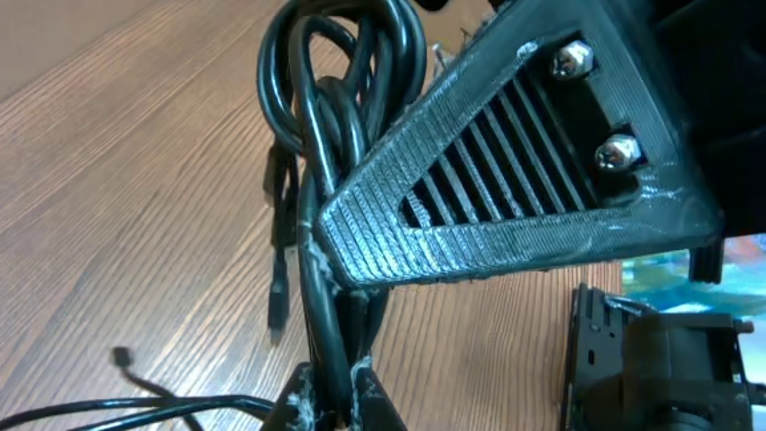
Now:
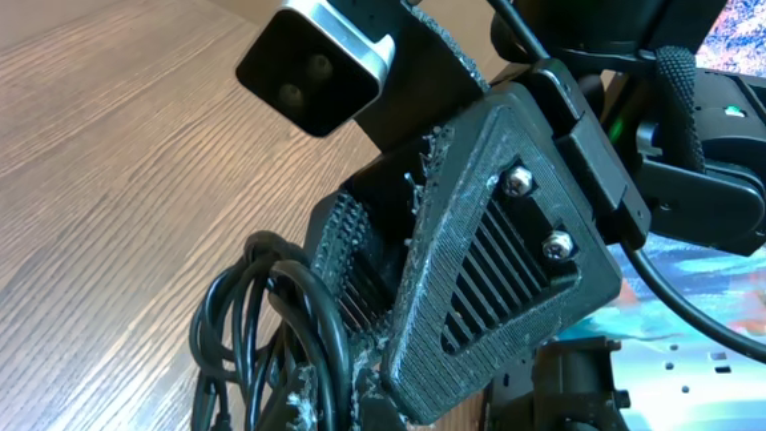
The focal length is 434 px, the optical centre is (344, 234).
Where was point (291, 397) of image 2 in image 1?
on the gripper
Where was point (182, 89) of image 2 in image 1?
[225, 77]
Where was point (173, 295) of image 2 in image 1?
[226, 285]
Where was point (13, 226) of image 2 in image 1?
[77, 229]
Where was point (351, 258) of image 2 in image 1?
moved
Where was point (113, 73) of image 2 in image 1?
[159, 70]
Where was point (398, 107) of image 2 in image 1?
moved
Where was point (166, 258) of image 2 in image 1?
[218, 249]
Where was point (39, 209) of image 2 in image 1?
[98, 211]
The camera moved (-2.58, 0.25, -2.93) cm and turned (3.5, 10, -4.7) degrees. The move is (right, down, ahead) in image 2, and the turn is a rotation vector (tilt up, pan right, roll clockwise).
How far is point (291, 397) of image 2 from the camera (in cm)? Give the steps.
In image 1: it moves with the camera, so can't triangulate
Depth ≈ 7.6 cm
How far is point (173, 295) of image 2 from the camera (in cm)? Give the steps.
In image 1: (226, 285)
Lens distortion: small
With the camera's turn undone = (226, 285) rotated by (-3.5, -10, 4.7) degrees = (133, 303)
Disparity in x = 133 - 173 = -40 px
Pixels from centre = 133 - 344 = -211 px
Depth = (focal length * move right - pixels from centre * move ahead) / disparity = (434 * (-2.58) - (-211) * (-2.93)) / (-40) = (-1119.72 - 618.23) / (-40) = -1737.95 / (-40) = 43.4 cm
